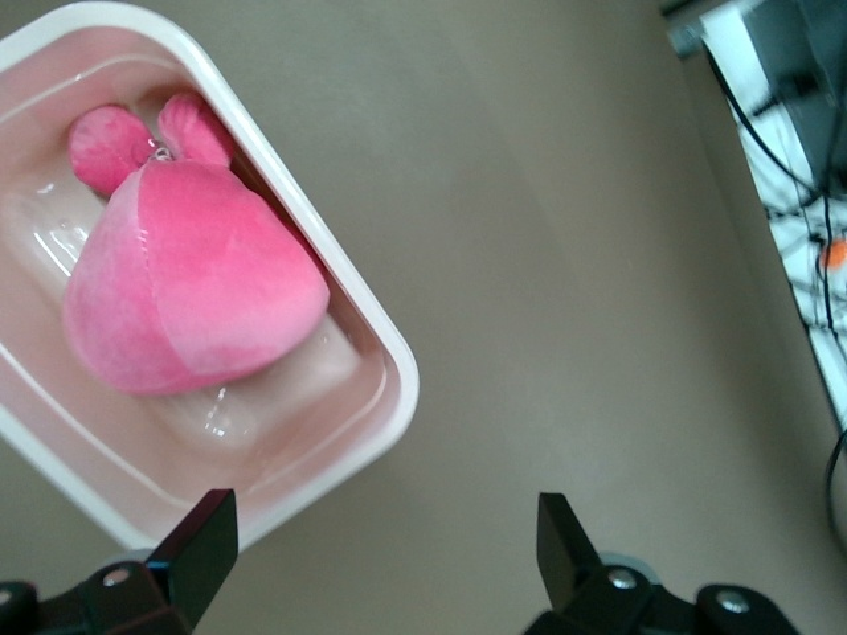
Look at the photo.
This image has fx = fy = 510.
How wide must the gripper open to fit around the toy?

My estimate is 14.8 cm.

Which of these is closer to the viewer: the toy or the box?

The toy sits closer.

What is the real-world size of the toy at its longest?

I make the toy about 22.0 cm.

